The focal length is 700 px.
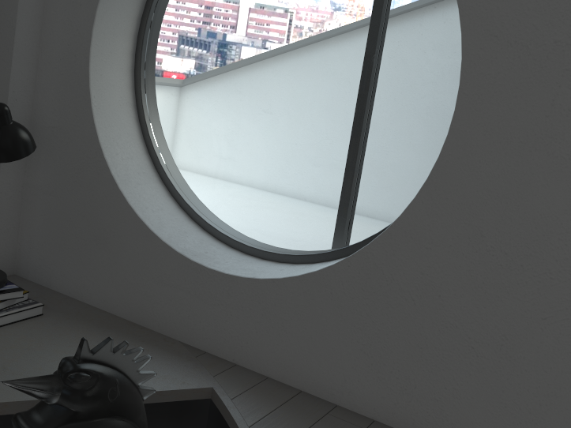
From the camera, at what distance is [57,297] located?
284cm

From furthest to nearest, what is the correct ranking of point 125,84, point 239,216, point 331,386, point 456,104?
point 239,216 > point 125,84 > point 331,386 > point 456,104

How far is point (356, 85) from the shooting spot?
22.3 m

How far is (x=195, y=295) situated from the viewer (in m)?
2.56

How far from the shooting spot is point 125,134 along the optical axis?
9.36 ft

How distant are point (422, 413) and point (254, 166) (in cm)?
2083

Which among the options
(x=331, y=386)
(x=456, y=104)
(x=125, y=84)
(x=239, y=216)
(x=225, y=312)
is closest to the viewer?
(x=456, y=104)

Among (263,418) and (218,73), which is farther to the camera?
(218,73)

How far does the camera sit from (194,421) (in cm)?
230

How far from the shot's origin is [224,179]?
22.9 meters

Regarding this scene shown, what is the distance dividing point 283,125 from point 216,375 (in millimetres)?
20591

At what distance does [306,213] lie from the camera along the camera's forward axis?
22257 mm

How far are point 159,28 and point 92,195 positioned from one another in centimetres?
1763

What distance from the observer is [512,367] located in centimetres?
203

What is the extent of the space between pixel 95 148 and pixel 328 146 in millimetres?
20079

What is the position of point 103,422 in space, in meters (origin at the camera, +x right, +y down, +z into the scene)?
(-0.39, 0.45, 1.55)

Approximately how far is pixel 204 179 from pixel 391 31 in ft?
65.1

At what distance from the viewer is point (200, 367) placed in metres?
2.42

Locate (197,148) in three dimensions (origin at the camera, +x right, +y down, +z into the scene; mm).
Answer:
(-2878, -2142, 22861)

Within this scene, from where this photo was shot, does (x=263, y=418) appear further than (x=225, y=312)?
No

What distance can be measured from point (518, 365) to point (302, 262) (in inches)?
34.7

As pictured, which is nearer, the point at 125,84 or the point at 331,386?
the point at 331,386

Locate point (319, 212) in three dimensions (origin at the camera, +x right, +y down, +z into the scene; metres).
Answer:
(1.08, -0.07, 22.40)
